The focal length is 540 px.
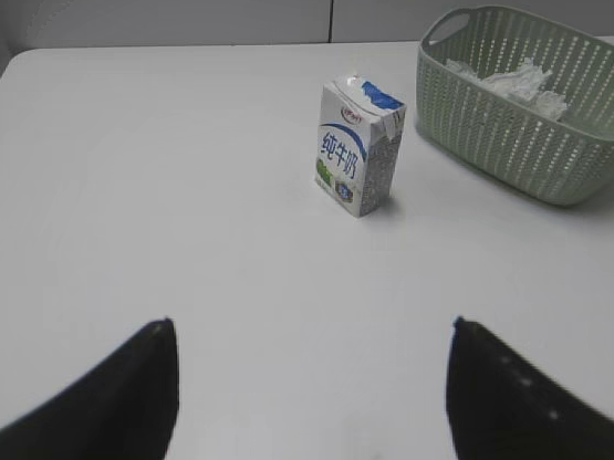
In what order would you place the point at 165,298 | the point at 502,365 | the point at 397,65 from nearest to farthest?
1. the point at 502,365
2. the point at 165,298
3. the point at 397,65

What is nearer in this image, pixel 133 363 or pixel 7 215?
pixel 133 363

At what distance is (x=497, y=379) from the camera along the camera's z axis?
9.4cm

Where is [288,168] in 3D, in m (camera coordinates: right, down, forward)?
(-0.019, -0.061, 0.536)

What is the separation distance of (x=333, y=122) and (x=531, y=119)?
0.538 feet

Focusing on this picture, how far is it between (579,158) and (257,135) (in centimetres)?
30.4

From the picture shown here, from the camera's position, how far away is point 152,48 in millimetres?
684

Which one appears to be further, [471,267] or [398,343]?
[471,267]

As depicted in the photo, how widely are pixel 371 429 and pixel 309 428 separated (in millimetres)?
41

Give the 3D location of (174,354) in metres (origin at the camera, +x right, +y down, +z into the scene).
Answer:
(-0.028, 0.027, 0.117)

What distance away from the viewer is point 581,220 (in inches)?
19.67

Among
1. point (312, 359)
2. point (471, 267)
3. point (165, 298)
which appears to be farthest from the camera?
point (471, 267)

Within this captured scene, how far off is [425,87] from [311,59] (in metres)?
0.20

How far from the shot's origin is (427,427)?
1.189 ft

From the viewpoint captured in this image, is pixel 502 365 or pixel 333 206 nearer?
pixel 502 365

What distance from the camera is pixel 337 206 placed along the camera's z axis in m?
0.50

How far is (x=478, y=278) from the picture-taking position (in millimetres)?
450

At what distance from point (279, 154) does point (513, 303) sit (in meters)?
0.26

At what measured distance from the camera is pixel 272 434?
1.163 feet

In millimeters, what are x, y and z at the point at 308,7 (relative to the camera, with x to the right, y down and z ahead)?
(1, -282, 682)

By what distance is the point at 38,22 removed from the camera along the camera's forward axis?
65.5cm

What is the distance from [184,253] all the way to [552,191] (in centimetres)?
32.8

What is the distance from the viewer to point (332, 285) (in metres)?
0.44
